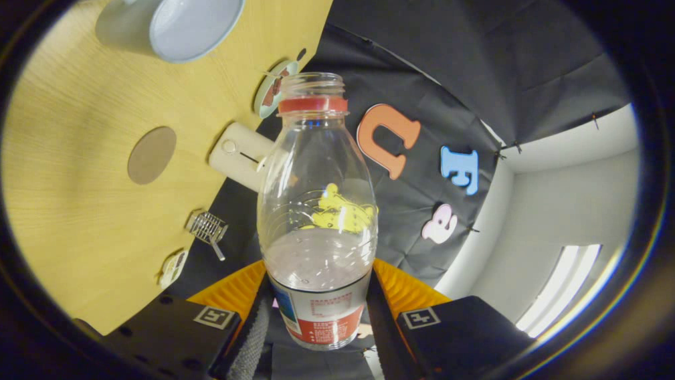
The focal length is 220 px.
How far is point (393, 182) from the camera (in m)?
1.00
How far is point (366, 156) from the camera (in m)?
0.95
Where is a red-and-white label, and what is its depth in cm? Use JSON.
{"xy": [320, 314], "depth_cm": 10.0}
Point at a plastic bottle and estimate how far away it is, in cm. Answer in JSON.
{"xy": [317, 211], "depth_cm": 9.5}
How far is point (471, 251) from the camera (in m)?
1.31
